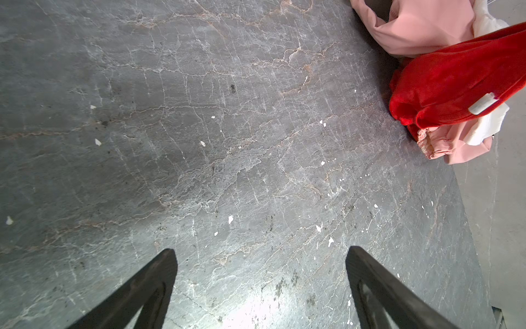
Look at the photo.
(1) Is the gripper's fingertip position past the red fabric near <446, 79> after moving 14cm forward? Answer yes or no.
Solution: No.
(2) In the photo, compared with the pink garment near <428, 25>, is the red fabric near <446, 79> down or up?
Solution: Down.
(3) After the gripper moves 10cm in its pointing direction, are the fingertips short of the point level with the pink garment near <428, 25>? Answer yes or no.
Solution: Yes.
(4) Compared with the small white tag near <474, 107>, is the pink garment near <428, 25> down or up in the picture?
Solution: Up.
(5) Horizontally speaking, would a leftward step take the gripper toward the red fabric near <446, 79>? Answer yes or no.
Solution: No.
